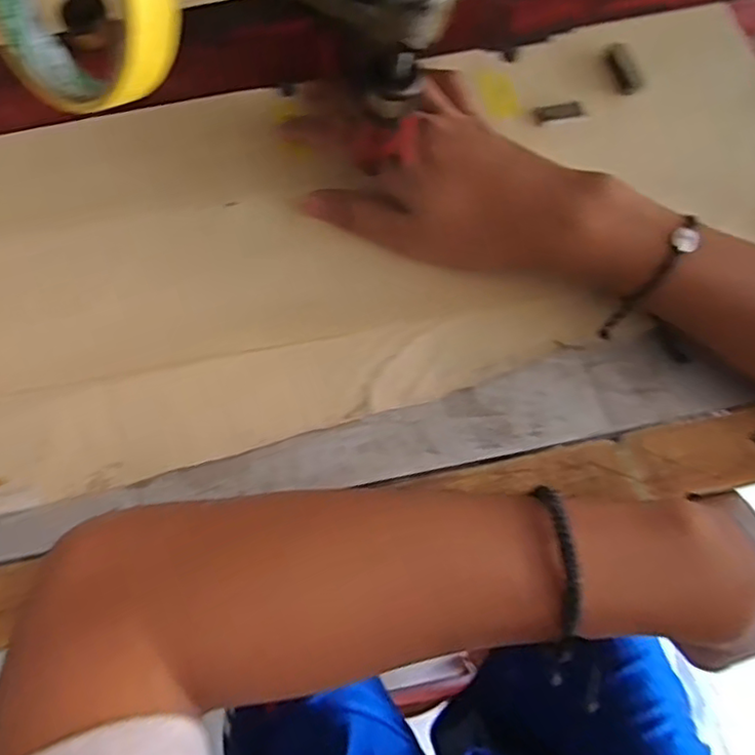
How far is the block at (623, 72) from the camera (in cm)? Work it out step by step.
Edge pixels: (611, 44), (634, 94)
Physical span: about 3.3 cm
Span in pixels = sqrt((634 - 611)^2 + (94 - 44)^2) = 55 px
Focal length: about 620 px
Distance = focal length * physical span / span in pixels = 620 * 3.3 / 55 = 37.2 cm
